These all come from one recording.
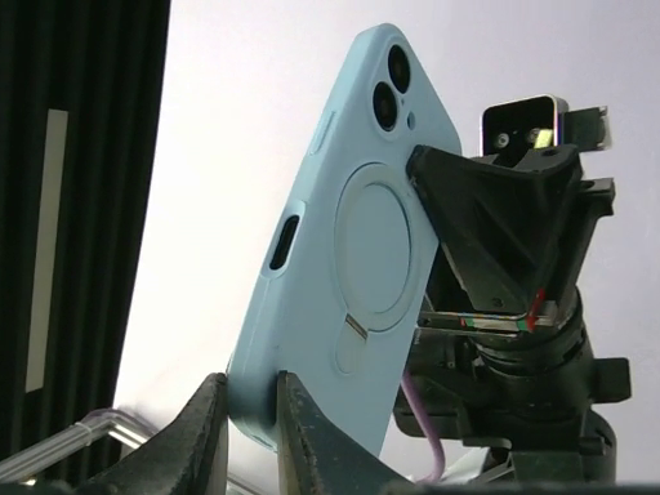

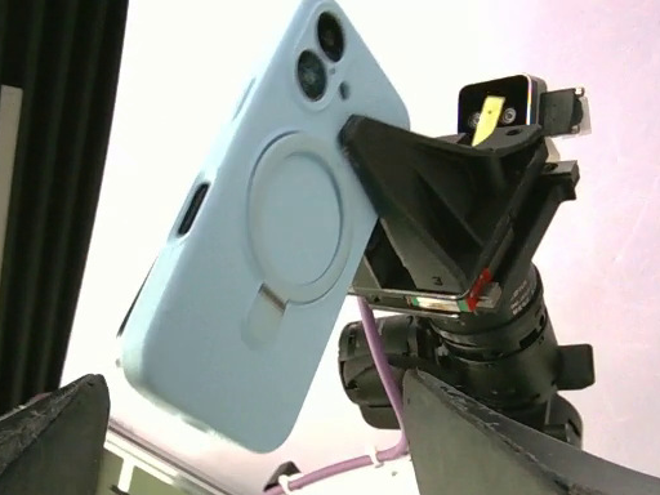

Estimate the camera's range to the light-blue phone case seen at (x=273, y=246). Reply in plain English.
It's 17.9 centimetres away.
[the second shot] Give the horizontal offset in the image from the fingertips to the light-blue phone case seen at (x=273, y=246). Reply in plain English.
Maybe 0.6 centimetres right.
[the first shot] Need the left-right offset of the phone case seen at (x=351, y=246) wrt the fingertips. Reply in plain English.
3.1 centimetres right, more or less.
